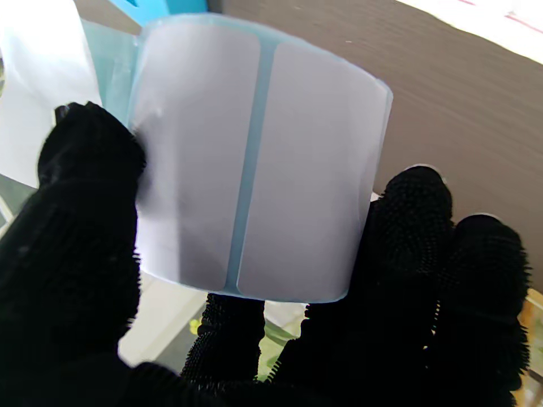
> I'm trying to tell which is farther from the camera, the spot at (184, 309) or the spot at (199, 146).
The spot at (184, 309)
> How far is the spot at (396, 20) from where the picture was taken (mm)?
219 mm
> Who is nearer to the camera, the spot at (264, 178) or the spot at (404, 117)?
The spot at (264, 178)
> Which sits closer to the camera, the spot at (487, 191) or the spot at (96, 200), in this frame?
The spot at (96, 200)
